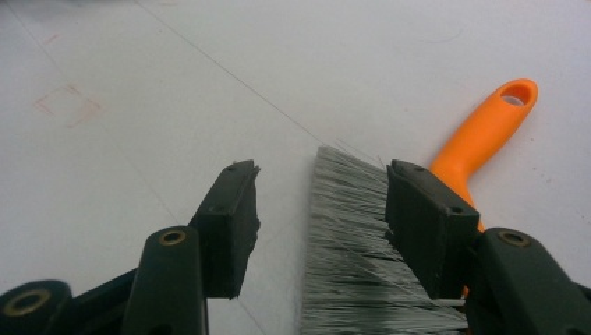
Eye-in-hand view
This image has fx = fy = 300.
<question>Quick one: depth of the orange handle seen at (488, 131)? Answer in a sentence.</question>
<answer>From where the picture was taken, the orange handle seen at (488, 131) is about 17.5 centimetres away.</answer>
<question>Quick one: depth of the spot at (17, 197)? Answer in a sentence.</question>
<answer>From where the picture was taken, the spot at (17, 197) is about 16.6 centimetres away.</answer>
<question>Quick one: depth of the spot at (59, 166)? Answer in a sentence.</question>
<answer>From where the picture was taken, the spot at (59, 166) is about 17.8 centimetres away.</answer>
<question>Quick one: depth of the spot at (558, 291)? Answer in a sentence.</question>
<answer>From where the picture was taken, the spot at (558, 291) is about 5.2 centimetres away.</answer>
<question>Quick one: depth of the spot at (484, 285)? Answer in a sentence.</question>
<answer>From where the picture was taken, the spot at (484, 285) is about 6.5 centimetres away.</answer>
